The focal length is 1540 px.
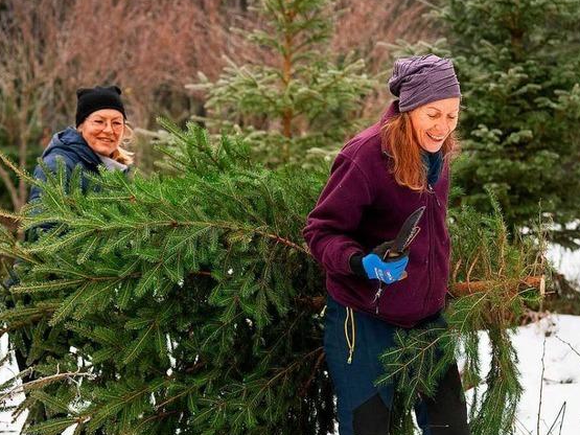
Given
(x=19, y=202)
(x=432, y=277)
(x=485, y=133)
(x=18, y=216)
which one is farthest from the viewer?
(x=19, y=202)

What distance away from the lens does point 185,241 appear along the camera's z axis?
220 inches

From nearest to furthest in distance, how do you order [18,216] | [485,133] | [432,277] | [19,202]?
[432,277], [18,216], [485,133], [19,202]

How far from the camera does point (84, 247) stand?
5.67m

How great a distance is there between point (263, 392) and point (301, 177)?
46.0 inches

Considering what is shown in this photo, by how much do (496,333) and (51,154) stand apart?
105 inches

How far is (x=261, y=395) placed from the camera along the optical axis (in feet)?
19.4

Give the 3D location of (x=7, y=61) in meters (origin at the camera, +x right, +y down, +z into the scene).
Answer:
(-4.54, -2.51, 24.71)

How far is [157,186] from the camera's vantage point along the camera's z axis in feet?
19.4

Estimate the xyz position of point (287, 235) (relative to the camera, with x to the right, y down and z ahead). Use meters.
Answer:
(-0.01, 0.07, 6.17)

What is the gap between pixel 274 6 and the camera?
46.8 ft

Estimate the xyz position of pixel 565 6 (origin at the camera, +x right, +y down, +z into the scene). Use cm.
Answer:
(230, -176, 1286)

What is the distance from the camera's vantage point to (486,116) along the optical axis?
13.3 metres

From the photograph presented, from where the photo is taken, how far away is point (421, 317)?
545cm

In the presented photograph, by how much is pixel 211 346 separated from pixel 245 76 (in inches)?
328

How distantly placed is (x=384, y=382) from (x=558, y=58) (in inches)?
334

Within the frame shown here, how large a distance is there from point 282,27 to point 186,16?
12.6 metres

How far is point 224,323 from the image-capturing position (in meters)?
5.86

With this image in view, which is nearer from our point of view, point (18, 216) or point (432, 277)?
point (432, 277)

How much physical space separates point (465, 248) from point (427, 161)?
116 centimetres

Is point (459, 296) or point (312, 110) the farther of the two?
point (312, 110)

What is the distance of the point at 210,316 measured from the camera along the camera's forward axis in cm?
609

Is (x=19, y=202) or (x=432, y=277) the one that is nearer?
(x=432, y=277)
